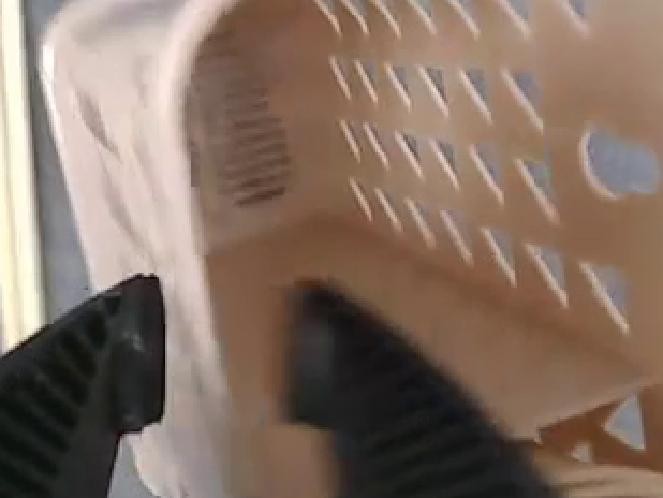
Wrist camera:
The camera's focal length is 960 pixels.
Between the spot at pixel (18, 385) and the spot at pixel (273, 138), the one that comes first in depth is the spot at pixel (18, 385).
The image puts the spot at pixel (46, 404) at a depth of 4.2 in.
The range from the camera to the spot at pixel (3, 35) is 9.4 in.
